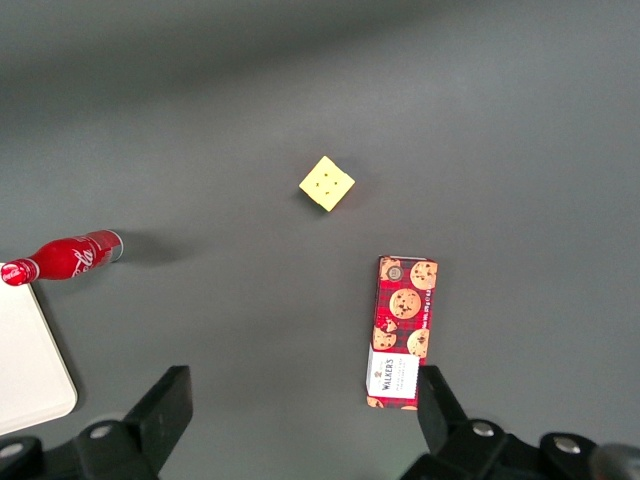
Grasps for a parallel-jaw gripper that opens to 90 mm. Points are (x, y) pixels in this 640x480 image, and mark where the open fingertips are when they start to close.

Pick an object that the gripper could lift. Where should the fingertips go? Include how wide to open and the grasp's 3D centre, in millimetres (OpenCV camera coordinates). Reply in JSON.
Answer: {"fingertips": [[306, 166], [345, 201]], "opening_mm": 77, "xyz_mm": [2, -84, 574]}

